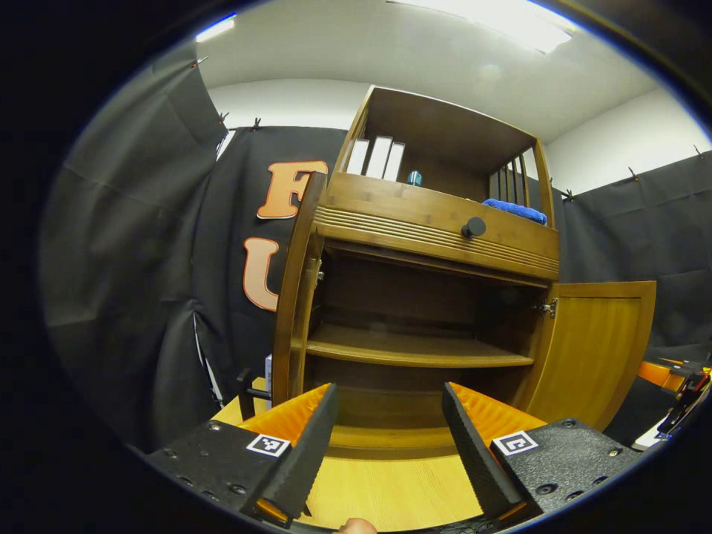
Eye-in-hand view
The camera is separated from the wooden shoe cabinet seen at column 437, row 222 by 43.4 centimetres.
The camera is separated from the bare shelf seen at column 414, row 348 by 52.2 centimetres.
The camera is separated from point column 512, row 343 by 52.3 centimetres.
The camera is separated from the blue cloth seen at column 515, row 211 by 47.0 centimetres.
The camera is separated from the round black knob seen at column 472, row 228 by 39.5 centimetres.
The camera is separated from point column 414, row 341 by 61.6 centimetres.
